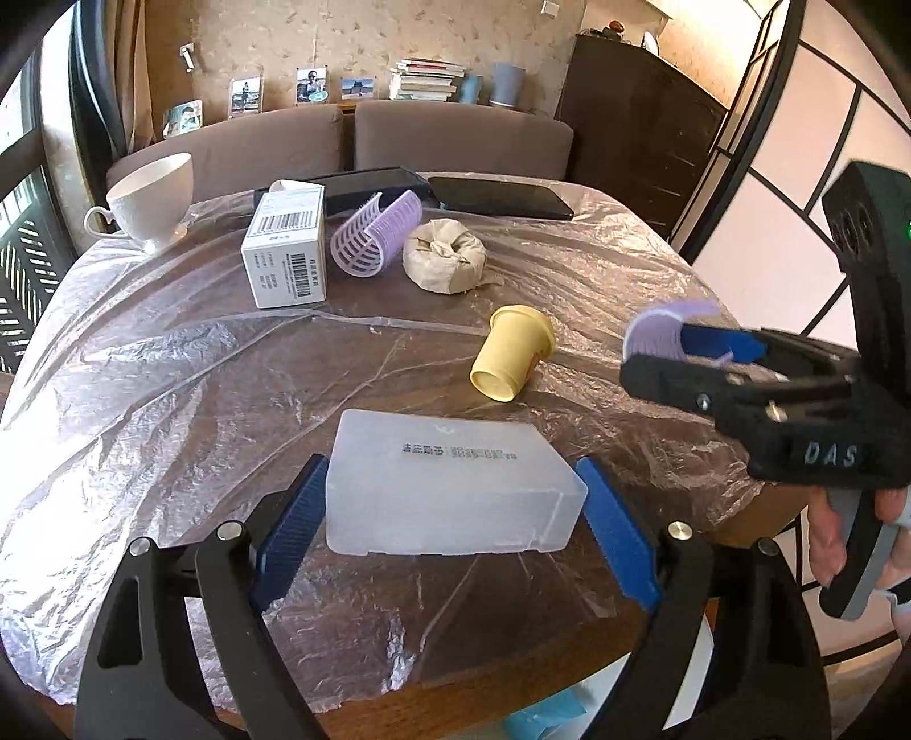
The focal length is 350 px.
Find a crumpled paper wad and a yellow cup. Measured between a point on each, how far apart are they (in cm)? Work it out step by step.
Crumpled paper wad: at (444, 256), depth ≈ 19.8 cm
Yellow cup: at (512, 356), depth ≈ 15.7 cm
Difference in the image plane ≈ 6.9 cm
Depth difference = 19.8 − 15.7 = 4.1 cm
Straight-line distance = √(difference in the image plane² + depth difference²) = √(6.9² + 4.1²) = 8.0 cm
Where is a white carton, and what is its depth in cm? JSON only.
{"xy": [284, 256], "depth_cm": 16.2}
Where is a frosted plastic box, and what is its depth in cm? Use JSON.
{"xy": [450, 489], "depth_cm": 8.7}
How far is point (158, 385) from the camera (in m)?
0.141
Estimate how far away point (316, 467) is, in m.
0.094
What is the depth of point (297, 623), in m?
0.096
